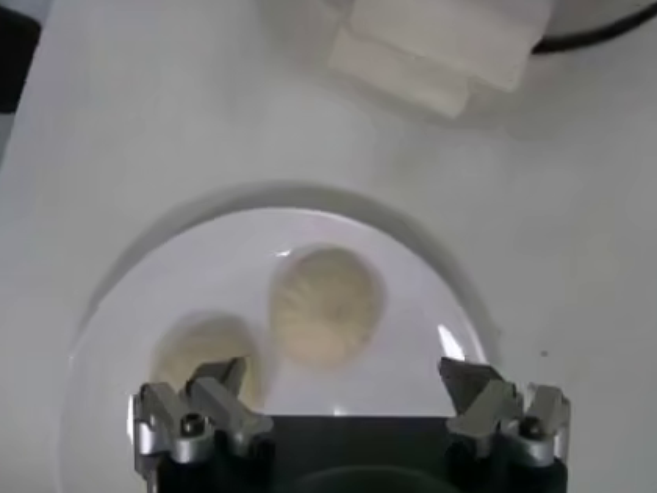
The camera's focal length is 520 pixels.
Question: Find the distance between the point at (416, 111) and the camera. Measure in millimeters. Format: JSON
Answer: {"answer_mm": 419}

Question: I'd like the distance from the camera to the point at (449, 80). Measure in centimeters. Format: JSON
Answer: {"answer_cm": 28.7}

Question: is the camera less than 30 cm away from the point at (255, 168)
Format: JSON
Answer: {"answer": false}

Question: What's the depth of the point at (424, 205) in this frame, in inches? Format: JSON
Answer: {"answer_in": 16.3}

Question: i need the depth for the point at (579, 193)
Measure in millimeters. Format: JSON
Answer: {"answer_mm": 435}

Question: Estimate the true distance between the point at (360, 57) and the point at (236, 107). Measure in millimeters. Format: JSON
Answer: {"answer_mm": 147}

